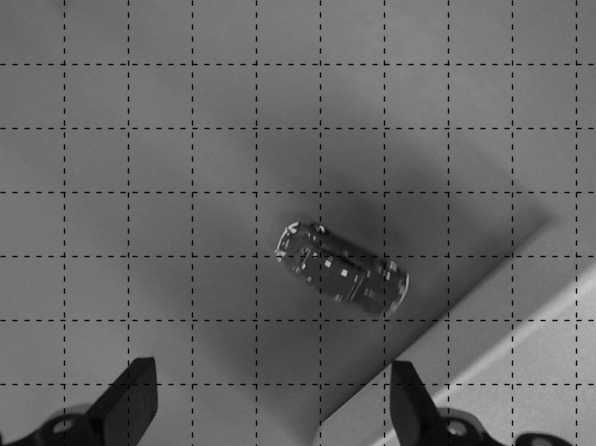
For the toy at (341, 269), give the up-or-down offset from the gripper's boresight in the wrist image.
up by 0.2 in
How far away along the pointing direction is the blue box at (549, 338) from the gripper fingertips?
6.6 in
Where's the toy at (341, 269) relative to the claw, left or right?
right
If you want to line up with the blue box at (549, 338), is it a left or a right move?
right
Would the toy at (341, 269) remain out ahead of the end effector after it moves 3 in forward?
yes
